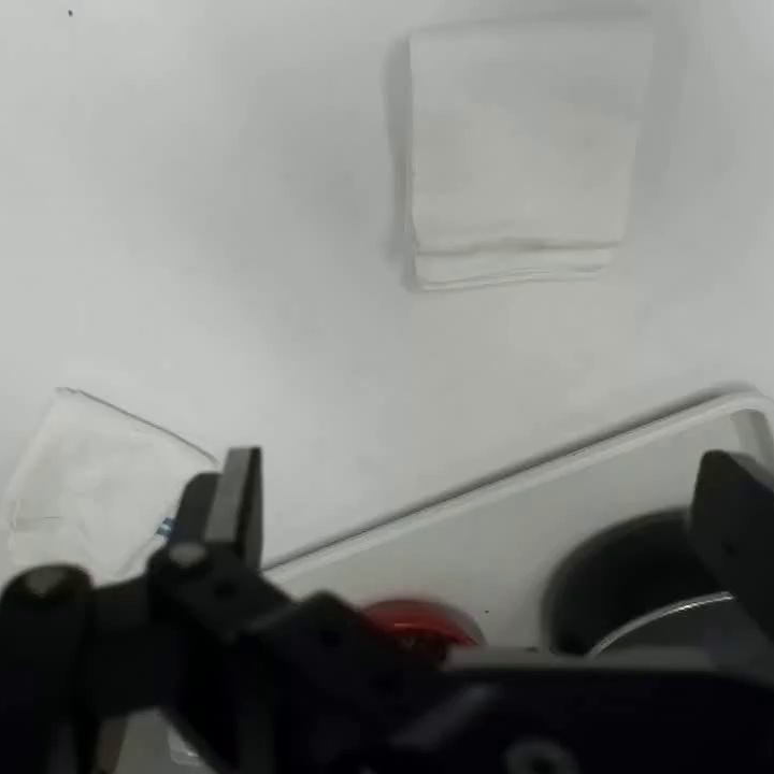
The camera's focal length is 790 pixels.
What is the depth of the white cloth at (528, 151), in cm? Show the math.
True span ≈ 15.0 cm
Opposite edges: (409, 156), (635, 148)
Span in pixels = √((635 - 409)² + (156 - 148)²) = 226 px
Depth = focal length × true span / span in pixels = 790 × 15.0 / 226 = 52.4 cm
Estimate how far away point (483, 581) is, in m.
0.759
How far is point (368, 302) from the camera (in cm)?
59.9
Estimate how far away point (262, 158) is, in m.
0.540
